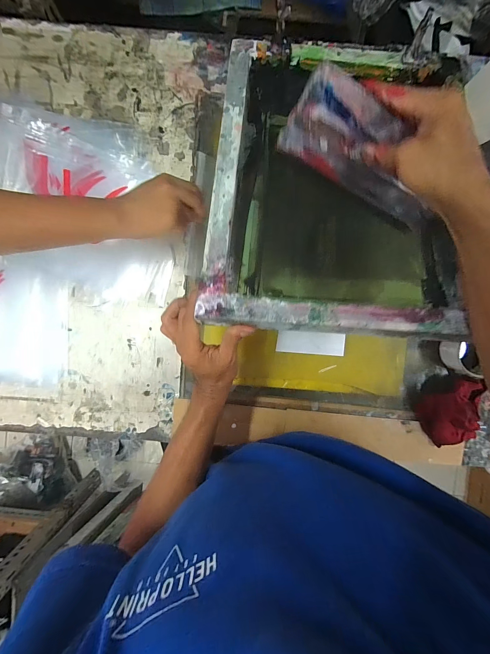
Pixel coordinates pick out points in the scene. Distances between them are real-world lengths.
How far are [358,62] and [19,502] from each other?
5.365ft

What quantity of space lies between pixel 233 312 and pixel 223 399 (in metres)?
0.138

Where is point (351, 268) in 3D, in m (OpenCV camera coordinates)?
(0.142, -0.078, 0.384)

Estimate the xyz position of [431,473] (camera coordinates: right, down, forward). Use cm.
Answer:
(34.4, 26.9, 52.7)

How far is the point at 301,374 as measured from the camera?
56.5cm

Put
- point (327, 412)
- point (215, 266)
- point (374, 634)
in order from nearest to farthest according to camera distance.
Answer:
point (374, 634) → point (215, 266) → point (327, 412)

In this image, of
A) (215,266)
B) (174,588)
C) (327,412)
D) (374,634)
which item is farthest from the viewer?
(327,412)

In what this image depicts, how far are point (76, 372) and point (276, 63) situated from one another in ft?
1.996

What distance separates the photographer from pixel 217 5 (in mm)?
630

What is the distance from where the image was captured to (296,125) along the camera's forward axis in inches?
11.53

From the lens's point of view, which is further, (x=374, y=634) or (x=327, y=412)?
(x=327, y=412)

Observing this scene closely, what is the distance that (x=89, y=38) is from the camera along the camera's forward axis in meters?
0.479

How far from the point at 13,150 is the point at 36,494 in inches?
49.29

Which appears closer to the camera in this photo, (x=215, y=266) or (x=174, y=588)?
(x=174, y=588)

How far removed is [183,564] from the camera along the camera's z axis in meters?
0.202

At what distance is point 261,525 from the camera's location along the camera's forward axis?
21.5cm

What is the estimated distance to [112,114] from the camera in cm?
49.0

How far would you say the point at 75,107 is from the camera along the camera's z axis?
0.489 meters

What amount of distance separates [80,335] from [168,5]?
0.749 m

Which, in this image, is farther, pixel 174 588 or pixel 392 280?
pixel 392 280

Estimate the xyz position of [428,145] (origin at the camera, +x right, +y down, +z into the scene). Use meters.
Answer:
(0.159, -0.157, 0.248)

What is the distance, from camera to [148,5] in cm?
63.3

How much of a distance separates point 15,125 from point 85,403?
18.76 inches
